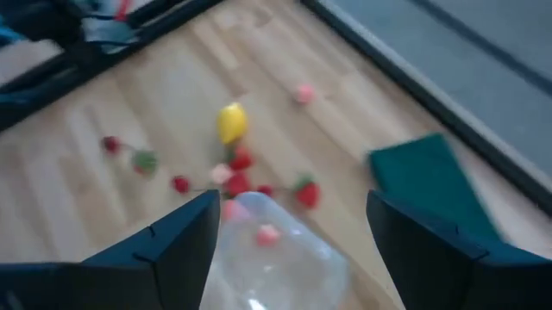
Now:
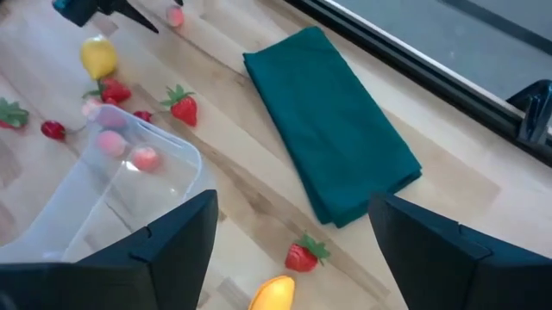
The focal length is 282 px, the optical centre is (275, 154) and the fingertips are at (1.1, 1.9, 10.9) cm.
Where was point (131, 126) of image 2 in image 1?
[265, 209]
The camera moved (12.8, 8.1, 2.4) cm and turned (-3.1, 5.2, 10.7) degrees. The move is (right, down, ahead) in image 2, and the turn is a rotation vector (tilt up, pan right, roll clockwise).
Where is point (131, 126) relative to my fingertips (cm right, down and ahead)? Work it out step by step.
Same point in image 1: (265, 209)
Lens distortion: small
Without the rotation = (265, 209) rotated by (3.1, -5.2, -10.7) degrees = (249, 197)
Shift in x = 249 - 131 = 118 px
Pixels from centre = 249 - 275 = -26 px
Depth = (focal length * move right - pixels from centre * move ahead) / shift = (282 * 12.8 - (-26) * 2.4) / 118 = (3609.6 - (-62.4)) / 118 = 3672 / 118 = 31.1 cm
Right of the camera ≈ -16.0 cm
Down from the camera ≈ -3.2 cm
From the fingertips = (right, down, depth) - fingertips = (-16.0, -3.2, 31.1) - (1.1, 1.9, 10.9) = (-17.1, -5.1, 20.2) cm
Between the fingers? no
